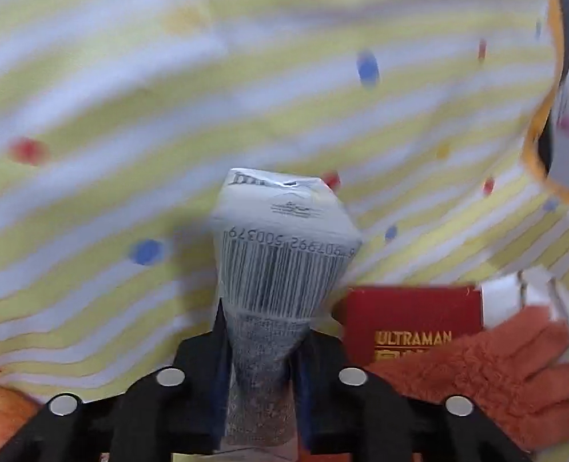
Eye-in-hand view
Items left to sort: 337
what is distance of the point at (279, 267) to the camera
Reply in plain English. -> The point at (279, 267) has a depth from the camera of 8.3 centimetres.
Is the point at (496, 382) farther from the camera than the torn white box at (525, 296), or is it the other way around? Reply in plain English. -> Of the point at (496, 382) and the torn white box at (525, 296), the one with the larger depth is the torn white box.
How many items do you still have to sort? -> 337 items
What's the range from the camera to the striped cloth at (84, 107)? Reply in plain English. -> As far as I can tell, the striped cloth at (84, 107) is 10.3 centimetres from the camera.
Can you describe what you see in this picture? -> Black gripper fingers hold a pale item with a barcode in front of a yellow-and-white striped cloth with coloured dots, with a red box marked ULTRAMAN and a fuzzy orange-red item to the right.
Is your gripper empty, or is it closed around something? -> It is closed around a whitish wrapped item with a barcode on it.
